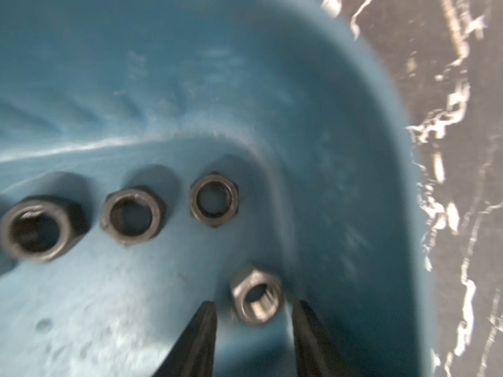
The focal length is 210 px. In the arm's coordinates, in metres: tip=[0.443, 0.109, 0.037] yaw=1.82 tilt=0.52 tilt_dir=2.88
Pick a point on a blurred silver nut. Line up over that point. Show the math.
Blurred silver nut: at (256, 298)
Where the gripper would land: (252, 301)
Gap right in the picture ≈ 0.003 m
Gap up in the picture ≈ 0.000 m
Picture right, in the arm's axes = (cos(yaw), sin(yaw)) = (cos(1.82), sin(1.82)) = (-0.247, 0.969)
Picture up, in the arm's axes = (-sin(yaw), cos(yaw)) = (-0.969, -0.247)
Move = gap right · picture right + gap up · picture up = 0.003 · (-0.247, 0.969) + 0.000 · (-0.969, -0.247) = (-0.001, 0.003) m
Goal = tip + move = (0.443, 0.109) + (-0.001, 0.003) = (0.442, 0.112) m
Distance to move = √((-0.001)² + 0.003²) = 0.003 m
Lined up already (within 0.02 m)? 0.003 < 0.02, so yes
